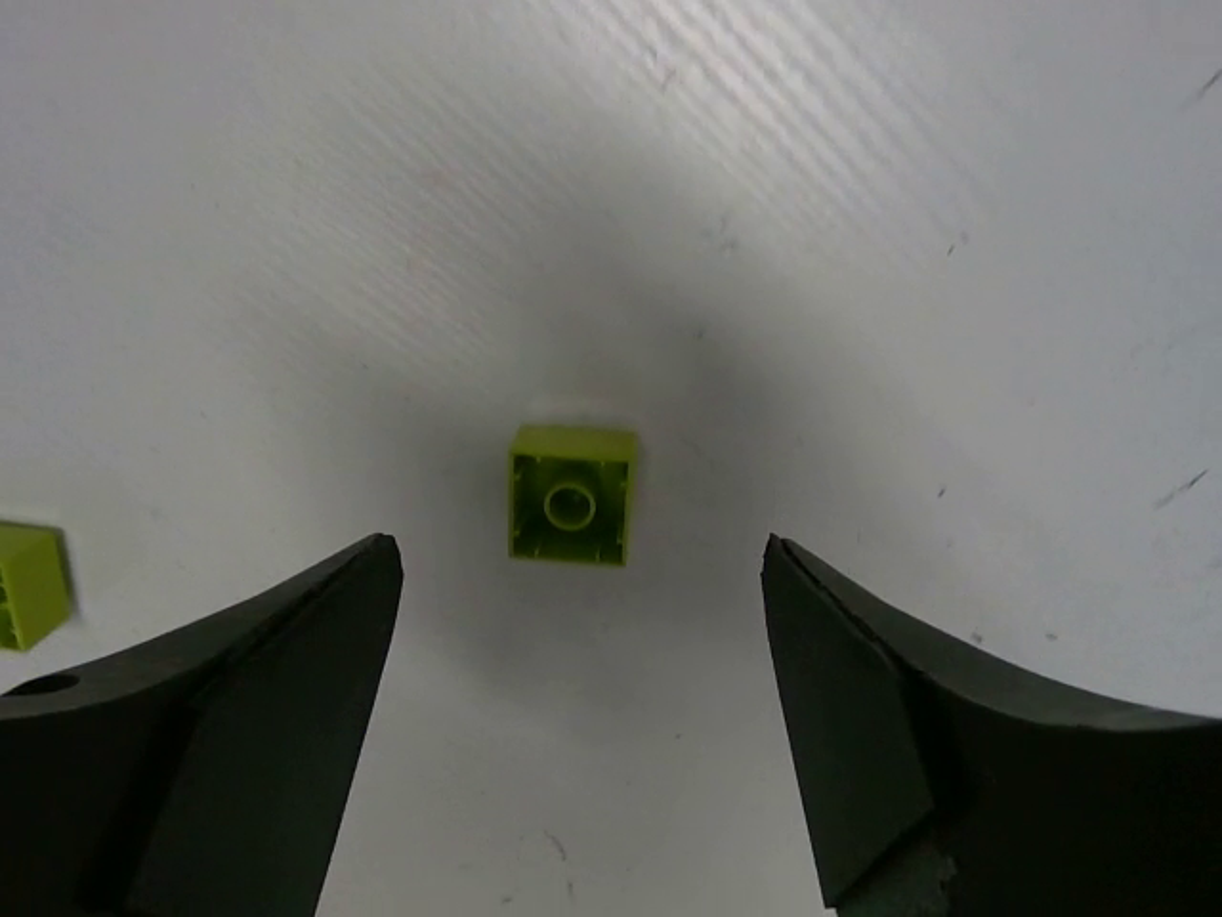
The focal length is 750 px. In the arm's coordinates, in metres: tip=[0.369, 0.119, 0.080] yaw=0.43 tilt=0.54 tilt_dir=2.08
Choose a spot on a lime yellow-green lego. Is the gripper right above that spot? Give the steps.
Lime yellow-green lego: at (35, 602)
Going straight down, the gripper lands at: (595, 475)
Gap right in the picture ≈ -0.170 m
Gap up in the picture ≈ -0.049 m
Picture right, in the arm's axes = (cos(yaw), sin(yaw)) = (cos(0.43), sin(0.43)) = (0.909, 0.417)
Picture up, in the arm's axes = (-sin(yaw), cos(yaw)) = (-0.417, 0.909)
Move = gap right * picture right + gap up * picture up = -0.170 * (0.909, 0.417) + (-0.049) * (-0.417, 0.909) = (-0.134, -0.115) m
New position = tip + move = (0.369, 0.119) + (-0.134, -0.115) = (0.235, 0.004) m
Length of the move = sqrt((-0.134)^2 + (-0.115)^2) = 0.177 m
Lined up (within 0.02 m)? 0.177 >= 0.02, so no
